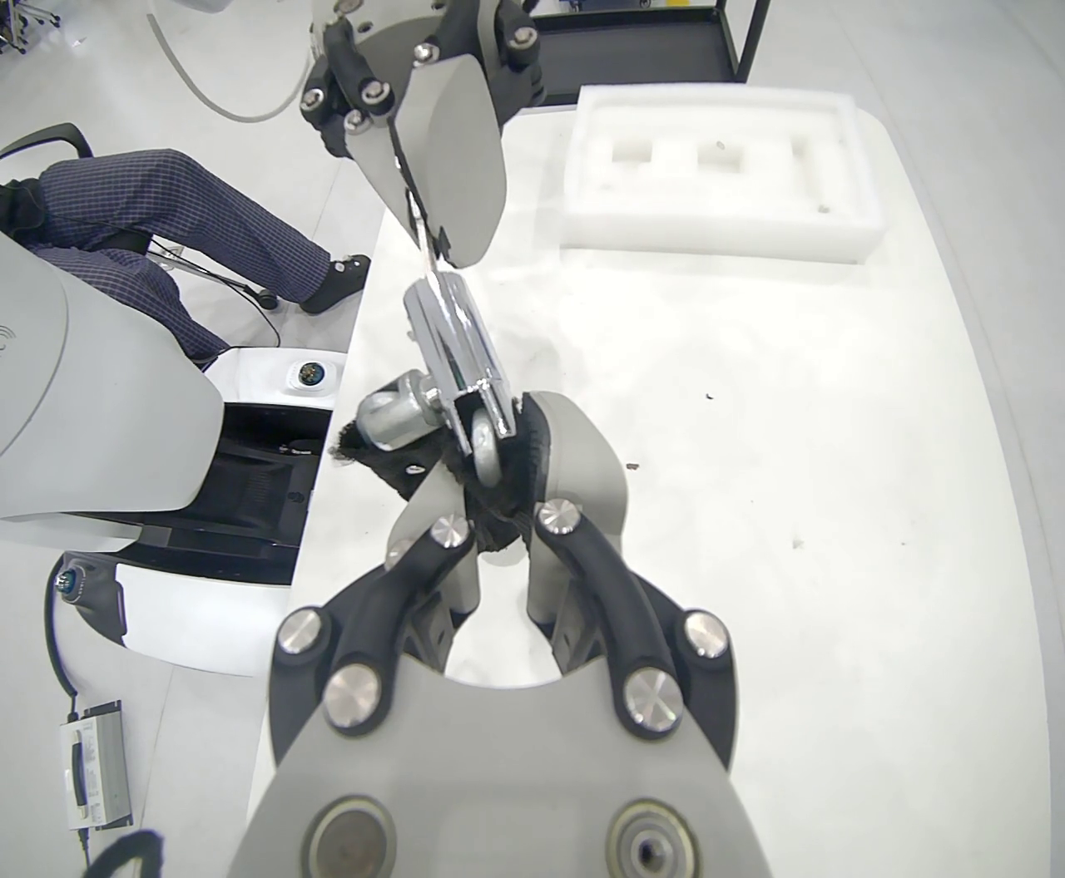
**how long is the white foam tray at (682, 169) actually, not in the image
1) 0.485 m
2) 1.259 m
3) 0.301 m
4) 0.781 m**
3)

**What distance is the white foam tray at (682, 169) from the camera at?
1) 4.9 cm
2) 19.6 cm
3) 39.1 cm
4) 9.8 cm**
3)

